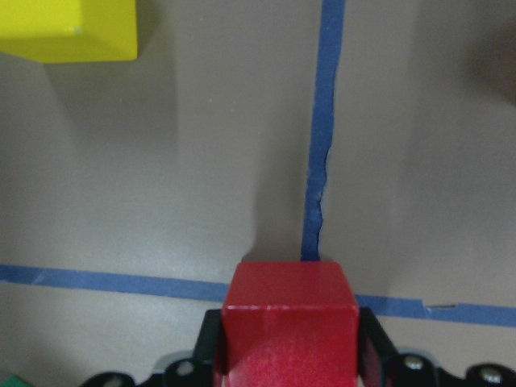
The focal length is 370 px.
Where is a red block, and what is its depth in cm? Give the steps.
Pixel: (291, 312)
Edge pixels: (223, 324), (357, 324)
Apparent span = 357 - 223 = 134 px
Real span ≈ 4.7 cm
Depth = focal length * real span / apparent span = 370 * 4.7 / 134 = 13.0 cm
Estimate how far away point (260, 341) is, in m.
0.13
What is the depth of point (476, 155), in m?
0.17
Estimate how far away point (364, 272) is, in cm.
17.8
